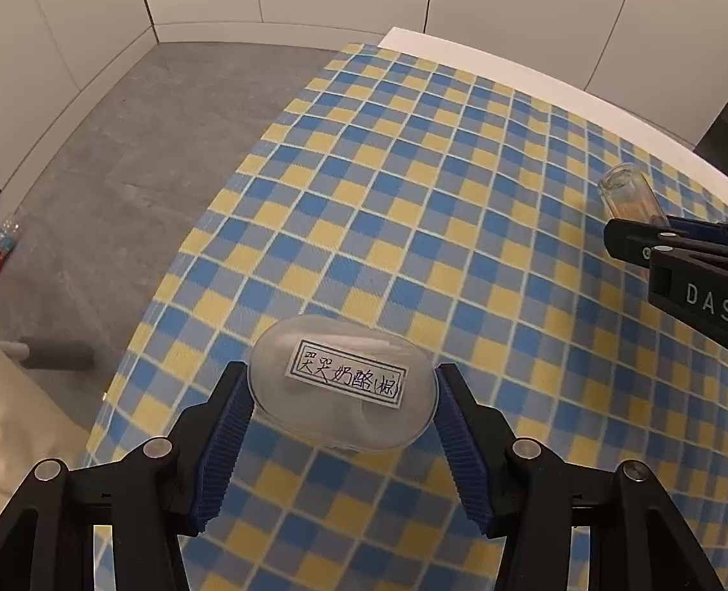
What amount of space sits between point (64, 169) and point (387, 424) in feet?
3.554

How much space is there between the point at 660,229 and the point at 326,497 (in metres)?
0.184

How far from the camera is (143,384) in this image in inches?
5.74

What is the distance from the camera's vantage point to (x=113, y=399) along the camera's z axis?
144 millimetres

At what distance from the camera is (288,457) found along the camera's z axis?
0.140m

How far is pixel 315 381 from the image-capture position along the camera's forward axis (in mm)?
110

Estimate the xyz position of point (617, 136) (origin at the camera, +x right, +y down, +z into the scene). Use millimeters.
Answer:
(191, -114, 230)

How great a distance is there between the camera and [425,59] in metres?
0.249

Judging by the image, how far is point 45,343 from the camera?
463mm

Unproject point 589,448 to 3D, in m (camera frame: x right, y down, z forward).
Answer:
(0.101, 0.069, 0.145)

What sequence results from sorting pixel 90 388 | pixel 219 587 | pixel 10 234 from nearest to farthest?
pixel 219 587, pixel 90 388, pixel 10 234

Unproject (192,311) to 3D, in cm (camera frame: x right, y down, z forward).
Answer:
(-7.5, 0.8, 16.2)

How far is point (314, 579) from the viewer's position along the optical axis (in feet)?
0.394

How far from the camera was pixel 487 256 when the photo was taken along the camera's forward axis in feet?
0.593

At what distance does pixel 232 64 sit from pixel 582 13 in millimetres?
953

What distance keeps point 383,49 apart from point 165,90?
934 millimetres

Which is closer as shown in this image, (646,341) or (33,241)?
(646,341)

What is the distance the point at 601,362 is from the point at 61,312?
851mm

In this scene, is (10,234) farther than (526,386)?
Yes

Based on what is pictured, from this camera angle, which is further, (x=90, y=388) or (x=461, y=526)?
(x=90, y=388)

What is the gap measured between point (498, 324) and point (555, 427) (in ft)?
0.174

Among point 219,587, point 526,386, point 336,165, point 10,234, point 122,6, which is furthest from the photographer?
point 122,6

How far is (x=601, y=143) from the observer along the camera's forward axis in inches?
8.82
